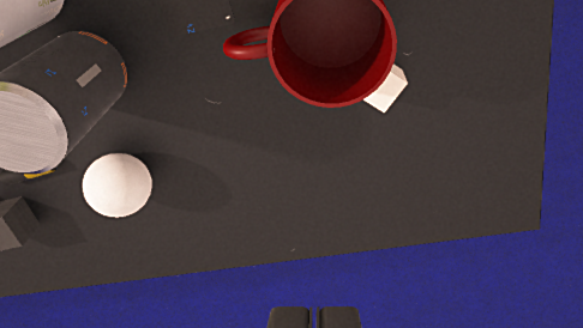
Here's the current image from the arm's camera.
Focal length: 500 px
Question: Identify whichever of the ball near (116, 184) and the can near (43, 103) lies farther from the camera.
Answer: the ball

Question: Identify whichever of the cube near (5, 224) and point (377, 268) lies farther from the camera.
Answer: point (377, 268)

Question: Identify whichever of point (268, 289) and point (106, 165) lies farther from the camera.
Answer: point (268, 289)

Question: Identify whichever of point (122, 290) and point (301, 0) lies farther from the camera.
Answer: point (122, 290)

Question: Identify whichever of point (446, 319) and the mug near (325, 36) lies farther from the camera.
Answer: point (446, 319)

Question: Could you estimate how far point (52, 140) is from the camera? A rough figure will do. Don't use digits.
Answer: thirty-three centimetres

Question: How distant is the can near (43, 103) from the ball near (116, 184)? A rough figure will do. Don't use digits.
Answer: twelve centimetres

